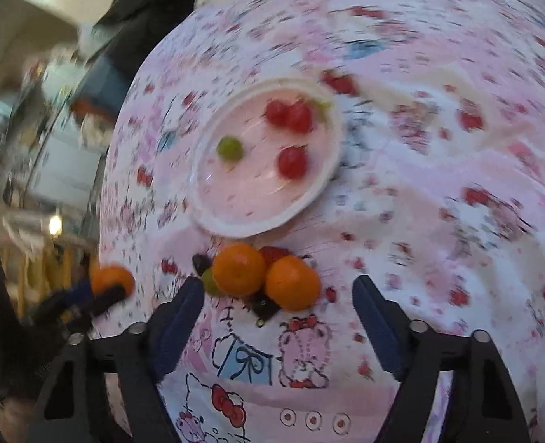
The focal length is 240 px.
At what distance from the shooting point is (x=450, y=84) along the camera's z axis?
149mm

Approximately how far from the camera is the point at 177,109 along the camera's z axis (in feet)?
1.25

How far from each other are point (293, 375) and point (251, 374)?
37 mm

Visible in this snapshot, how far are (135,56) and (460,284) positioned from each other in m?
0.87

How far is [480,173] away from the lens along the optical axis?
0.13 meters

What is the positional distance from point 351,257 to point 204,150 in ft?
0.74

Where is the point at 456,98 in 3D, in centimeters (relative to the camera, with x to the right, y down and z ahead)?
(16.5, -11.0, 14.6)

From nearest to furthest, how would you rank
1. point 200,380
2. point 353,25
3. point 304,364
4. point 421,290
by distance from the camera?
point 421,290 → point 304,364 → point 200,380 → point 353,25

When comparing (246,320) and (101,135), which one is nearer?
(246,320)

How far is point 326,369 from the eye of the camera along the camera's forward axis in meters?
0.15

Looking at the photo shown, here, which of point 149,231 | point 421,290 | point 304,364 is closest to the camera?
point 421,290

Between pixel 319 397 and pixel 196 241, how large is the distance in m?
0.21

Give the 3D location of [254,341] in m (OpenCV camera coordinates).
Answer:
(-0.016, 0.104, 0.189)

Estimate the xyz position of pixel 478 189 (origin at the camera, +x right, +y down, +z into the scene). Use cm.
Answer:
(15.3, -2.3, 12.7)

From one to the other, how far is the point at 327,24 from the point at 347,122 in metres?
0.19

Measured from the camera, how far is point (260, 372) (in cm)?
17.1

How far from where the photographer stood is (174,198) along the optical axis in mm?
318

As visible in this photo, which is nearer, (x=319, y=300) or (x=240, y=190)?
(x=319, y=300)

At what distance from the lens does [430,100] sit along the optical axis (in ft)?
0.53

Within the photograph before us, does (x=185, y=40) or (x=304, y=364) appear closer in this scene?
(x=304, y=364)

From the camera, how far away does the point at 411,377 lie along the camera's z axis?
0.05 m

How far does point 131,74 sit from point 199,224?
555 mm

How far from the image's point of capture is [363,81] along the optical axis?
200mm
